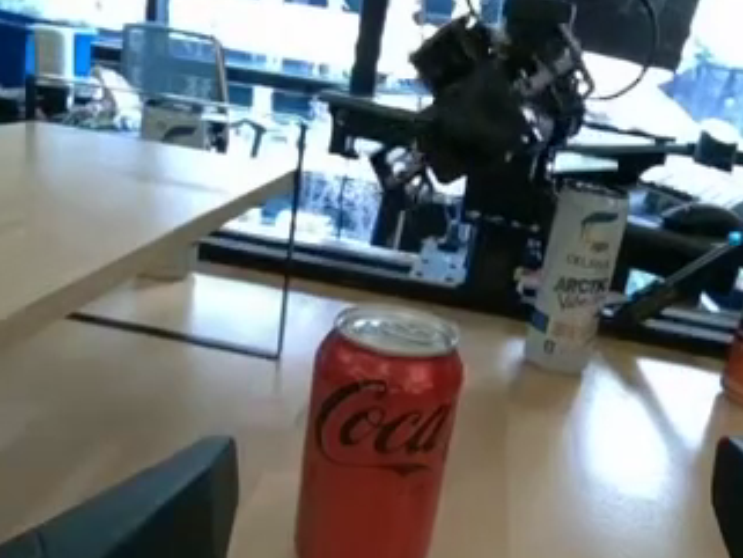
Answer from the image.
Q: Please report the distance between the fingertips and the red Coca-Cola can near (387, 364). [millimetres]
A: 193
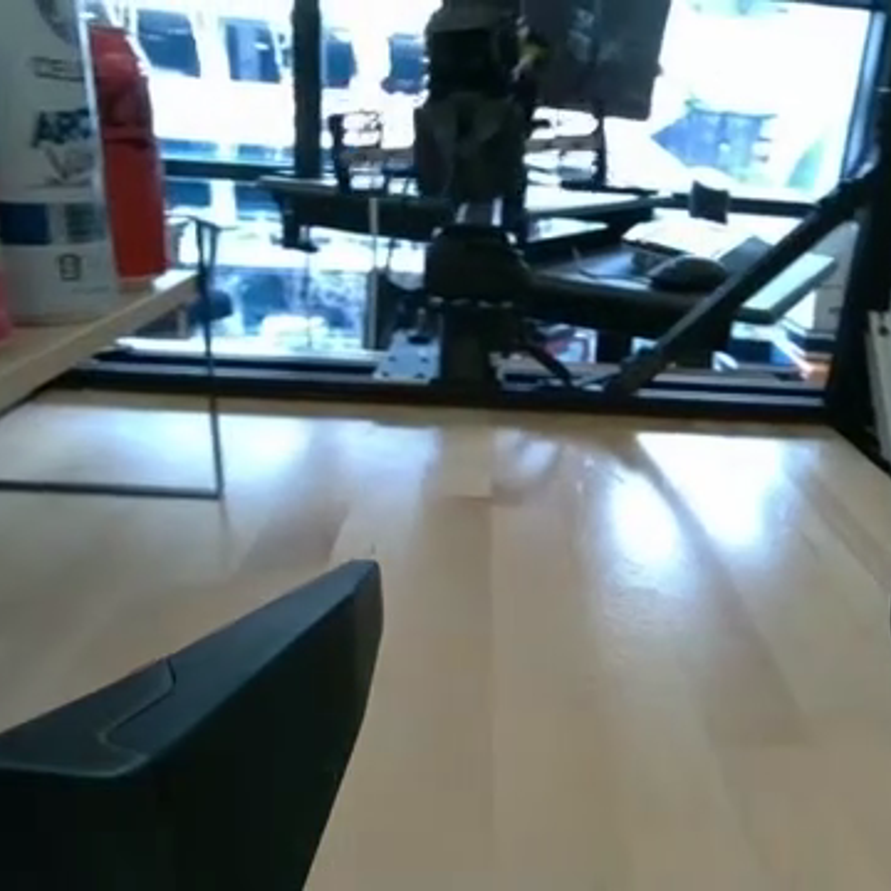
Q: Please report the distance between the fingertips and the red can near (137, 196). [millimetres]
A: 396
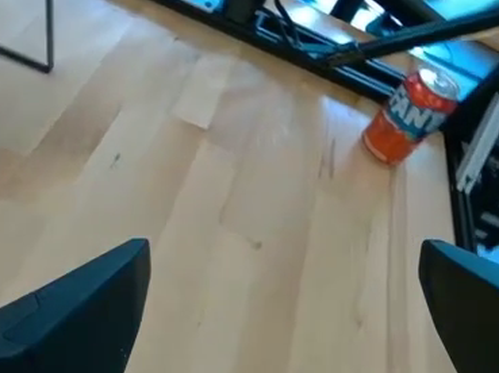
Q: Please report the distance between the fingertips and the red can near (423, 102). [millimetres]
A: 437
